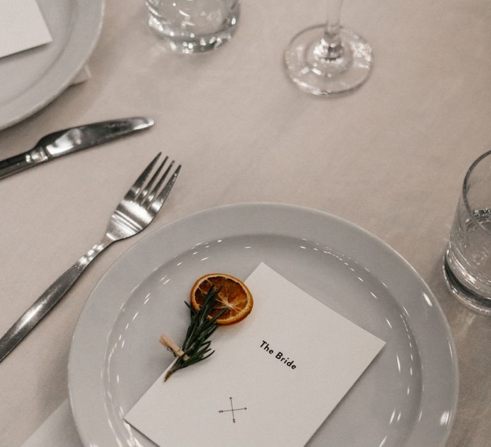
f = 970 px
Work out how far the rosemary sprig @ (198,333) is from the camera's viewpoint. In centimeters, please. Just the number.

66.5

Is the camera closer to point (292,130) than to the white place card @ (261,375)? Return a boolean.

False

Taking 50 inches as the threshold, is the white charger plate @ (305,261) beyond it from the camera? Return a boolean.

False

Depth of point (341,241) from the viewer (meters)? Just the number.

0.698

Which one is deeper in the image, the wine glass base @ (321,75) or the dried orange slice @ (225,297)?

wine glass base

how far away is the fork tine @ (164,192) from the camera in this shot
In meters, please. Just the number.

0.757

